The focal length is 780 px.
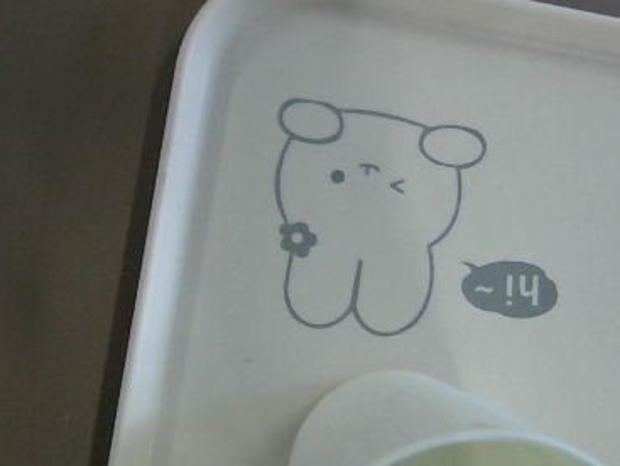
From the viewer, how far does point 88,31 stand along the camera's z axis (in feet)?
0.720

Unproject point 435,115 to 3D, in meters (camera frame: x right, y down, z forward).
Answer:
(0.037, -0.035, 0.229)

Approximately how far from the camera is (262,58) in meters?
0.224

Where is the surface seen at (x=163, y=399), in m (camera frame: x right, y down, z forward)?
(-0.042, 0.048, 0.229)

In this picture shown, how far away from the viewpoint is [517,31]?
0.749 feet

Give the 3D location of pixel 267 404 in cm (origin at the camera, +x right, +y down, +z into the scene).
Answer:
(-1.2, 5.0, 23.2)

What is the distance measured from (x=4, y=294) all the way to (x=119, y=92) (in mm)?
66

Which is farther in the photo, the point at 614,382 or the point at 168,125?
the point at 614,382

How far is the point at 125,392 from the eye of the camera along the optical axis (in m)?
0.225

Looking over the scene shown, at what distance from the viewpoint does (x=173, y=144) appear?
22.0cm

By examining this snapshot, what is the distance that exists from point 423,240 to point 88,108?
104mm

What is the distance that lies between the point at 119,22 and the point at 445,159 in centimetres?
10.2

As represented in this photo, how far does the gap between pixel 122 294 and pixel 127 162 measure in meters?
0.038

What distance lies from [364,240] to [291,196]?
0.98 inches

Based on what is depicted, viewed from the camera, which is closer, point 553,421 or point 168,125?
point 168,125

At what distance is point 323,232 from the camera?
0.229 meters

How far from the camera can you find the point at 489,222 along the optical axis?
0.233 meters

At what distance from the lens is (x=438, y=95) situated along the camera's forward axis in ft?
0.751

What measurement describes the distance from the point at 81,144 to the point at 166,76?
31 millimetres

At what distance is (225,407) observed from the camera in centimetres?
23.1

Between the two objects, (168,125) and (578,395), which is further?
(578,395)
